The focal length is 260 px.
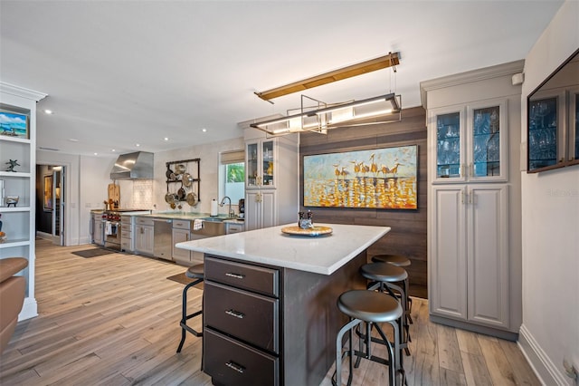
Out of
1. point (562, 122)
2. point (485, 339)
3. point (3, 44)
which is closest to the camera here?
point (562, 122)

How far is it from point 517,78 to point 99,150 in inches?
302

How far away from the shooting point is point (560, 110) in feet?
4.99

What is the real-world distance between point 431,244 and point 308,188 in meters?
1.87

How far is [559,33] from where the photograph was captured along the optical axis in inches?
62.2

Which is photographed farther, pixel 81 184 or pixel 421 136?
pixel 81 184

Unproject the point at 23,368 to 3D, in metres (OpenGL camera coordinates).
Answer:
(-1.94, -1.27, -1.86)

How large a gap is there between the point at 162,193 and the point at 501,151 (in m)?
6.36

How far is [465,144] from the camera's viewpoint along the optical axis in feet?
7.92

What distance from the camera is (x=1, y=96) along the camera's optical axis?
2557 mm

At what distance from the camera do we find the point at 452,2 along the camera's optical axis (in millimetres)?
1519

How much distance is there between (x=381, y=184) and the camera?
132 inches

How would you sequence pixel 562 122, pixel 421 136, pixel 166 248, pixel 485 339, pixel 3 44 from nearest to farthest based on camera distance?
pixel 562 122 < pixel 3 44 < pixel 485 339 < pixel 421 136 < pixel 166 248

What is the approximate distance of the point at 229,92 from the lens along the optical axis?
281 cm

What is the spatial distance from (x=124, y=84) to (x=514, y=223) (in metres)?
3.89

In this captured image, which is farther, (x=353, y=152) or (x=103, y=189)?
(x=103, y=189)

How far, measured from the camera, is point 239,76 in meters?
2.43

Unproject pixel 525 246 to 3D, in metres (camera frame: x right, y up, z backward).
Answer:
(1.98, -0.44, -2.15)

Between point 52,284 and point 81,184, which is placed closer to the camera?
point 52,284

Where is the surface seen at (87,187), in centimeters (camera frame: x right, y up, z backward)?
(-531, 15, -673)

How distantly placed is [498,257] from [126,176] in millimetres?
7075

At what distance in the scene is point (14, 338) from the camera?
224cm

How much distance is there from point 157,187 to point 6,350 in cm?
462
